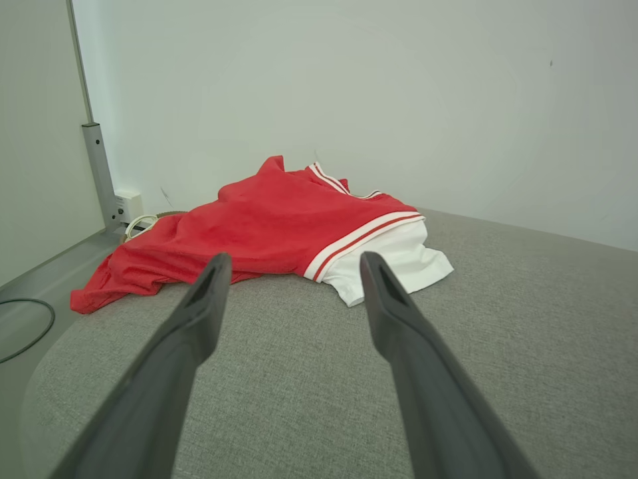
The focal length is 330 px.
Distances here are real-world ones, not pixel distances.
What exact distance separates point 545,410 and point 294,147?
0.614 meters

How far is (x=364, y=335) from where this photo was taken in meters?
0.265

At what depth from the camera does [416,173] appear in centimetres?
66.1

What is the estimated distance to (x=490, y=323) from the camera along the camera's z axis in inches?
11.13

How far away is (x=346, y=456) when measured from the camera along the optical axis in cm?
19.8

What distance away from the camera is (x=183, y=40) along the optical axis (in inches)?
26.68

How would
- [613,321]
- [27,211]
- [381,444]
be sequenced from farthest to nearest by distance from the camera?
[27,211] → [613,321] → [381,444]

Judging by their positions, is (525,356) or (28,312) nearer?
(525,356)

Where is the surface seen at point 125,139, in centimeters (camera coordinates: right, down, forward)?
(-52.7, -27.3, 82.7)

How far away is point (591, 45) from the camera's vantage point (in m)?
0.512

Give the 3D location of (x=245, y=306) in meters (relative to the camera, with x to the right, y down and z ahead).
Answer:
(-0.066, 0.059, 0.286)

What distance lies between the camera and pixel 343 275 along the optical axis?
11.78 inches

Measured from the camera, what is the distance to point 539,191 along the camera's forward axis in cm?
61.5

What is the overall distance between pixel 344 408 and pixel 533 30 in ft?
2.069

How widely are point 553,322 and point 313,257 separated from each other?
0.210 metres

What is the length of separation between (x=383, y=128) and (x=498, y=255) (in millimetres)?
363

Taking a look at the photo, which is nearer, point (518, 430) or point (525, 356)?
point (518, 430)

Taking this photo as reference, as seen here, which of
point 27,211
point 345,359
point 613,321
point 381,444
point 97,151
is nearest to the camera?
point 381,444

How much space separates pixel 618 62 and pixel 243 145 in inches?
26.95

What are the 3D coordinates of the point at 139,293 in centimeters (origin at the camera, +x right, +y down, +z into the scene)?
(-17.2, 5.2, 29.8)

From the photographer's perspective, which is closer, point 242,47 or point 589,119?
point 589,119

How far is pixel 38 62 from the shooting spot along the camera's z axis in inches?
23.51

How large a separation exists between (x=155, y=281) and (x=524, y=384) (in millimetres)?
308
